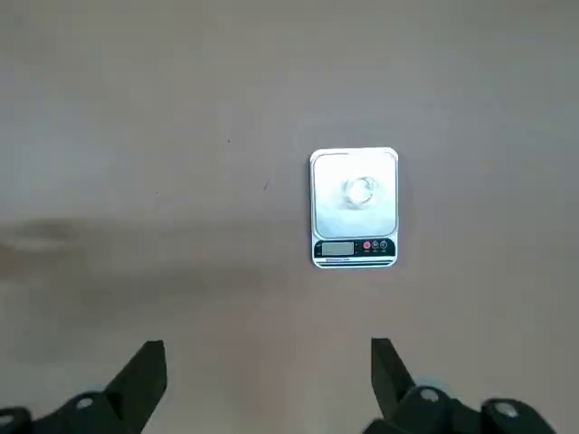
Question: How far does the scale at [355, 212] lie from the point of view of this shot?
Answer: 582 millimeters.

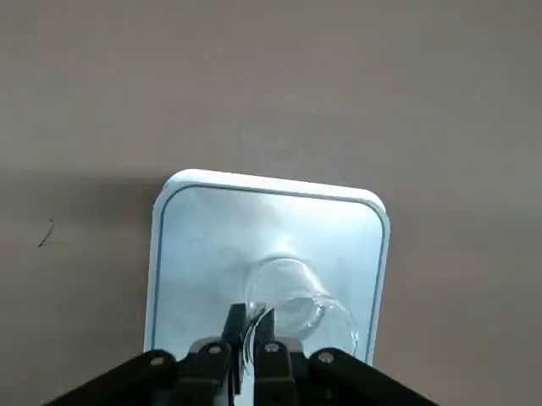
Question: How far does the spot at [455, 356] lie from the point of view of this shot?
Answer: 251 millimeters.

